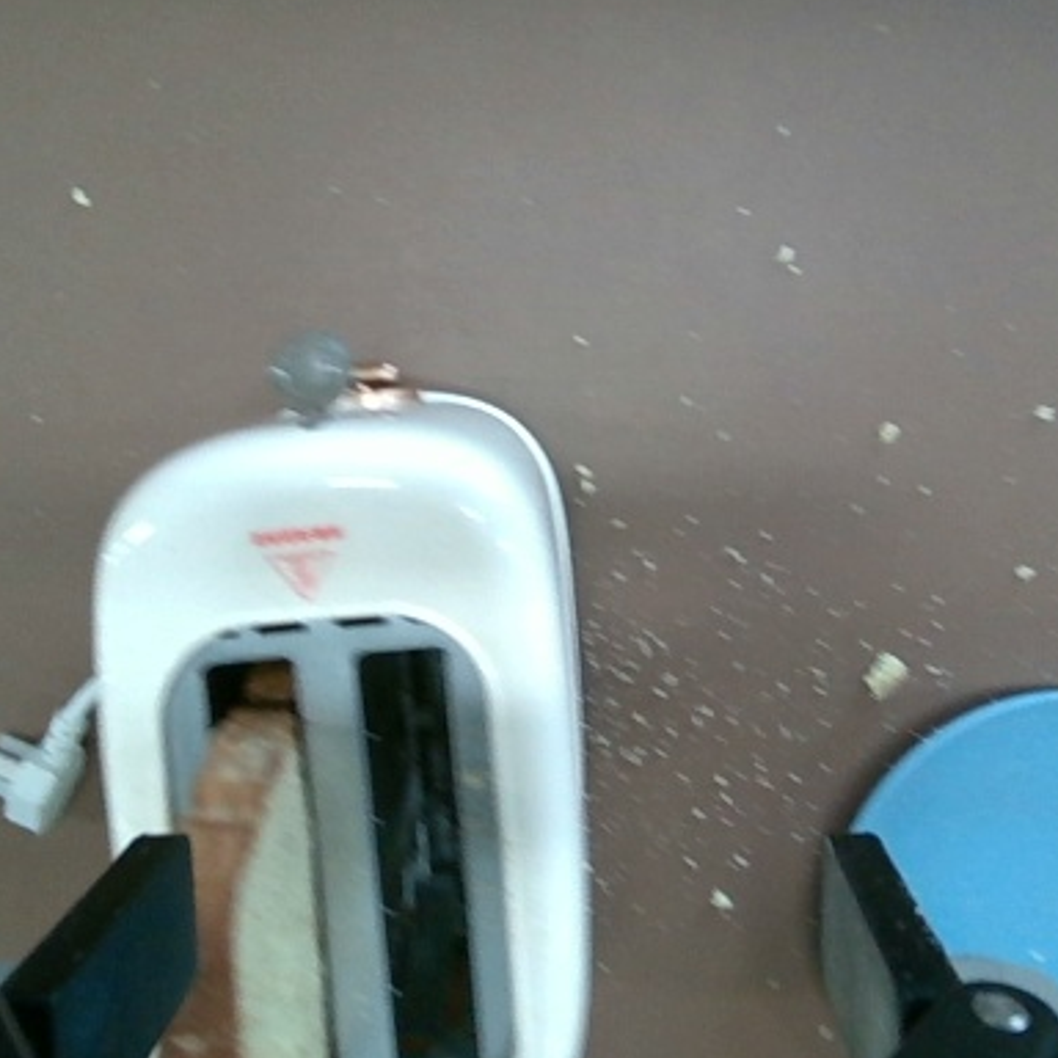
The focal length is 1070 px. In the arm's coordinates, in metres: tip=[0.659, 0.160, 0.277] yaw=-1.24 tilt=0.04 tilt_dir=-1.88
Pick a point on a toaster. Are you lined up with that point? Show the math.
Toaster: pixel (351, 555)
Where the gripper would land: (528, 629)
Error right in the picture ≈ -0.046 m
Error up in the picture ≈ 0.022 m
Picture right, in the arm's axes = (cos(yaw), sin(yaw)) = (cos(-1.24), sin(-1.24)) = (0.325, -0.946)
Picture up, in the arm's axes = (-sin(yaw), cos(yaw)) = (0.946, 0.325)
Move = error right × picture right + error up × picture up = -0.046 × (0.325, -0.946) + 0.022 × (0.946, 0.325) = (0.006, 0.051) m
Target = tip + move = (0.659, 0.160) + (0.006, 0.051) = (0.665, 0.211) m
Length of the move = √(0.006² + 0.051²) = 0.051 m
Lined up (within 0.02 m)? 0.051 ≥ 0.02, so no
